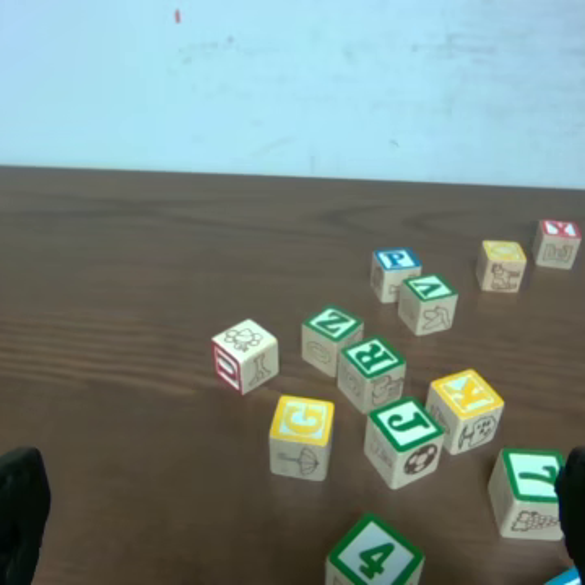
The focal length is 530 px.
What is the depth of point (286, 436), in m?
0.266
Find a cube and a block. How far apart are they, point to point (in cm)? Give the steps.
Cube: at (520, 486), depth ≈ 24.2 cm
Block: at (463, 400), depth ≈ 28.6 cm
Offset across the image ≈ 3.4 cm
Depth offset = 28.6 - 24.2 = 4.4 cm
Total distance = sqrt(offset across the image^2 + depth offset^2) = sqrt(3.4^2 + 4.4^2) = 5.6 cm
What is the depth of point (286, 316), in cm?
39.3
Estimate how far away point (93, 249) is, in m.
0.473
